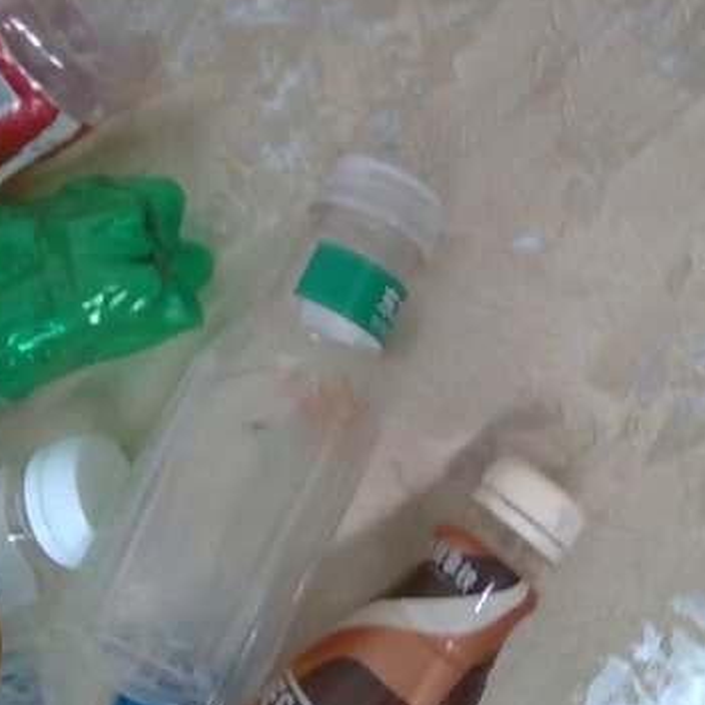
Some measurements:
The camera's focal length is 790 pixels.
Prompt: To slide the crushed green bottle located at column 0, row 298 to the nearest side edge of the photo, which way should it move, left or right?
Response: Left

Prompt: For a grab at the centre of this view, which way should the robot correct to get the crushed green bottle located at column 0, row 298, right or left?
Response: Left

